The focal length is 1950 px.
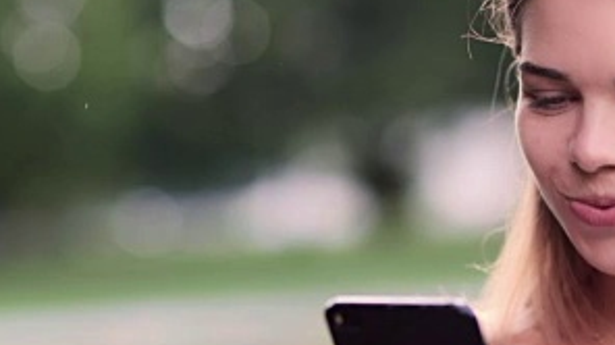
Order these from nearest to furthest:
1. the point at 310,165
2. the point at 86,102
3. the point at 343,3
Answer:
the point at 86,102 < the point at 343,3 < the point at 310,165

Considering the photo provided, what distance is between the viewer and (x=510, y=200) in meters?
2.77

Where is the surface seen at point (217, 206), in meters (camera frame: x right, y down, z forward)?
(-2.24, 0.85, 48.66)

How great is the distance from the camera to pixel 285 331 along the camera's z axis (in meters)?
17.3

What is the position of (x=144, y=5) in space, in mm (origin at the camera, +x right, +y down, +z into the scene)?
(-3961, -4062, 47952)

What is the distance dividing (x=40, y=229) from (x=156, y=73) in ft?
26.1

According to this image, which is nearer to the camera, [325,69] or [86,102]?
[86,102]

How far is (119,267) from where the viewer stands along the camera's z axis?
103ft

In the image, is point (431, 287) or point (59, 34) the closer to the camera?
point (431, 287)

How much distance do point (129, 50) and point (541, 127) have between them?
3818 cm

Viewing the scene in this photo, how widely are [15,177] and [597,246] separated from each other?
114 ft

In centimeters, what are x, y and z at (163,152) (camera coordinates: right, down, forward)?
(-338, -46, 4603)

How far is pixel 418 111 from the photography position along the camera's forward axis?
1656 inches

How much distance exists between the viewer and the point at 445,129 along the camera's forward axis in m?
45.8

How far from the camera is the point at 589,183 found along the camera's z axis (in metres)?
2.08

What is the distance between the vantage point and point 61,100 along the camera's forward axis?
36.6 metres

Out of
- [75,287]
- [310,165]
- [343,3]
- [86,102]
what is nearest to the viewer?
[75,287]

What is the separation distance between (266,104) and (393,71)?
4.26 m

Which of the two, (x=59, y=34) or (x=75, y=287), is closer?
(x=75, y=287)

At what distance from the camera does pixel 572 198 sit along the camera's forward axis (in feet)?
6.90

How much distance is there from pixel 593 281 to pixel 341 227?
45318 mm

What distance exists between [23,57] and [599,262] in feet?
114

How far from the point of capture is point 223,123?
1784 inches
